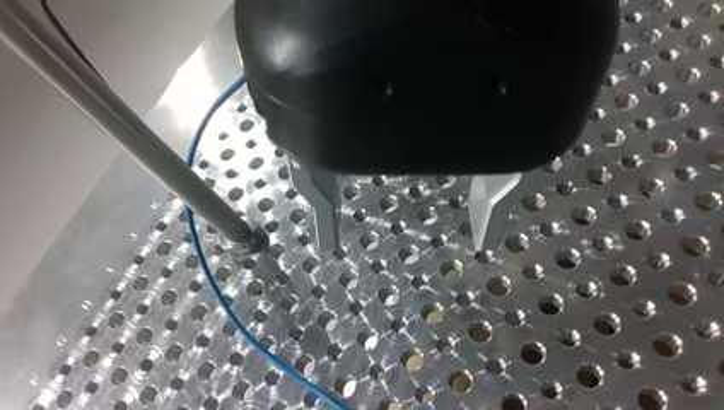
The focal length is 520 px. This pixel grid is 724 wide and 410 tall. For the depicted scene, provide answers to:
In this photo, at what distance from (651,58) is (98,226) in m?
0.288

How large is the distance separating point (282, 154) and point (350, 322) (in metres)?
0.104

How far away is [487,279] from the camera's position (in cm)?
20.7

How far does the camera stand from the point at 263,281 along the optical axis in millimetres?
237

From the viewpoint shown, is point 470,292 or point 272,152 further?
point 272,152

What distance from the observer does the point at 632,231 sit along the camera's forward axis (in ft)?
0.672

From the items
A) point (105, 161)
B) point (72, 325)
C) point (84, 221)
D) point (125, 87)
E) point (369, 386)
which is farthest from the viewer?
point (125, 87)

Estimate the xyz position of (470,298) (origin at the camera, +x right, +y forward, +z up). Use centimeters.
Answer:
(4.1, 20.6, -3.1)

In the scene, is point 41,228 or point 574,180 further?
point 41,228

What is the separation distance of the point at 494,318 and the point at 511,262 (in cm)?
2.4

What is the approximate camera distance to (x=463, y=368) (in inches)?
7.64

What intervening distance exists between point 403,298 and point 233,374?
0.080m

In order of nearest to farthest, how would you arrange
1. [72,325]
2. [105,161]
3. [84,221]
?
[72,325]
[84,221]
[105,161]

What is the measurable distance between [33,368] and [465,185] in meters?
0.223

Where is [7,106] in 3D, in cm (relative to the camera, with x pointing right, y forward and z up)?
(-26.1, 37.6, 8.3)

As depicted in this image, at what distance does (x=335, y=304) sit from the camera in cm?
22.1

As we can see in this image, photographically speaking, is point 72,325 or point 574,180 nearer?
point 574,180

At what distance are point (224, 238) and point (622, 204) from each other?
0.178 metres

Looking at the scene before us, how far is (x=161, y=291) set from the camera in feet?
0.822

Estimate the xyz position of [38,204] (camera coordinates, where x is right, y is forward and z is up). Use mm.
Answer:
(-201, 317, 10)

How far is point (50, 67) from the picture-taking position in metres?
0.150

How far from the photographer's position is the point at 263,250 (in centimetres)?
24.4

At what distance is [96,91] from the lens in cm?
16.2
